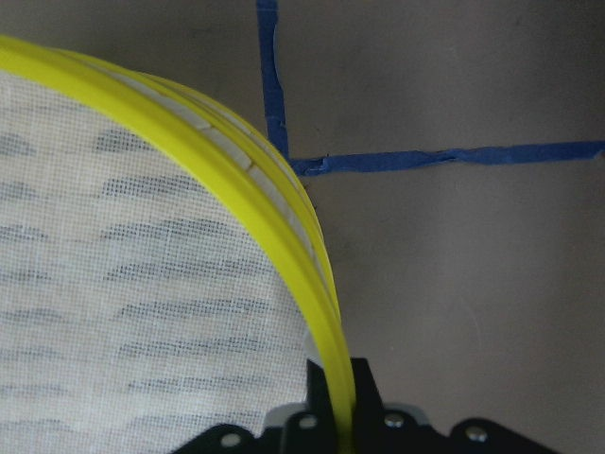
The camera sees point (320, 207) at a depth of 23.9 cm.
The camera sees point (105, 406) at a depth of 19.2 cm.
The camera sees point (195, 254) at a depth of 17.2 cm.
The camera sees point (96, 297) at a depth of 18.2 cm.
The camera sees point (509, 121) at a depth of 23.2 cm.
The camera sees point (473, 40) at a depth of 22.0 cm.
